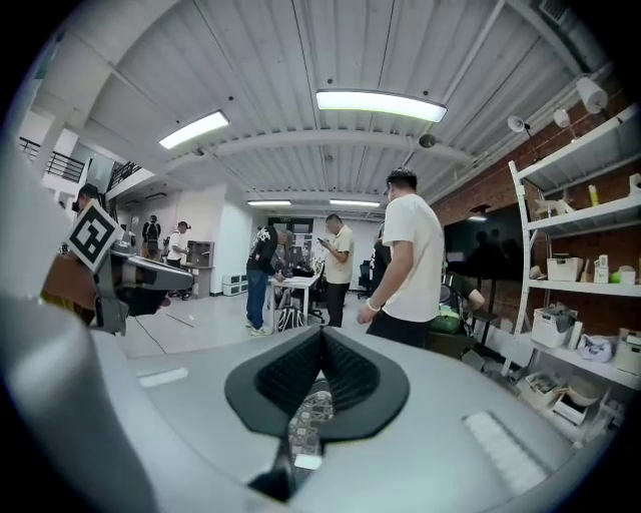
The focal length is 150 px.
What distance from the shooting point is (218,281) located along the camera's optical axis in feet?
10.90

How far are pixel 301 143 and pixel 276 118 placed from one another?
49.7 cm

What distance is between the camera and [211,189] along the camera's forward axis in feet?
11.01

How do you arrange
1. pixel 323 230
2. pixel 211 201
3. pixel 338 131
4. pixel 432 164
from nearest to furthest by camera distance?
1. pixel 338 131
2. pixel 432 164
3. pixel 211 201
4. pixel 323 230

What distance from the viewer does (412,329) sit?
0.61m

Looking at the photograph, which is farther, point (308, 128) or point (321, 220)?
point (321, 220)

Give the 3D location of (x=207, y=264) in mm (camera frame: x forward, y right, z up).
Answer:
(3152, -2799, -290)

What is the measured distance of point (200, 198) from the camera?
337.5 centimetres

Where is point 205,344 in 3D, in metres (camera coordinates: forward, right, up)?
(1.364, -1.393, -1.098)

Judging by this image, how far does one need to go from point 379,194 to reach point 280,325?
374.4 centimetres

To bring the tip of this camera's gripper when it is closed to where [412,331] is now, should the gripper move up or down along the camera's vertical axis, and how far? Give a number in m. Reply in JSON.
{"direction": "down", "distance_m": 0.326}

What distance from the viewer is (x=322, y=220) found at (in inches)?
211.72

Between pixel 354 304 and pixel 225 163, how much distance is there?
4.47 metres

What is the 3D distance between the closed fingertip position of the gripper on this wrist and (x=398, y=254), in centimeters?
60.1

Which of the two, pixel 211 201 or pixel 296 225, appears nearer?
pixel 211 201

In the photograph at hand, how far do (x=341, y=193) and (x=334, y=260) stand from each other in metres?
2.56

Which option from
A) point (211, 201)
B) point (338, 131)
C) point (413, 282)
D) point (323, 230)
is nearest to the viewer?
point (413, 282)

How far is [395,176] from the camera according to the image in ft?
2.68

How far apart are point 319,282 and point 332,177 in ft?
7.46

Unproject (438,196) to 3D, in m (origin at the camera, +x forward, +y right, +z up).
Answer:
(2.594, 2.404, 1.152)

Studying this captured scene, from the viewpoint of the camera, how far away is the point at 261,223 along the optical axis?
17.150ft

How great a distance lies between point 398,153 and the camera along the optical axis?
83.01 inches

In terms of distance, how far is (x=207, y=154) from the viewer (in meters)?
1.96

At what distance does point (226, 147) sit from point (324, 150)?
1.62m

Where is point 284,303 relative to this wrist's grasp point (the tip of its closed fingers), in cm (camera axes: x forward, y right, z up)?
(307.9, -83.0, -107.5)

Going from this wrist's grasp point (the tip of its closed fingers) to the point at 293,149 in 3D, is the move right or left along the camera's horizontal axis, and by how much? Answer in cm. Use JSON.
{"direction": "left", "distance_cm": 48.8}
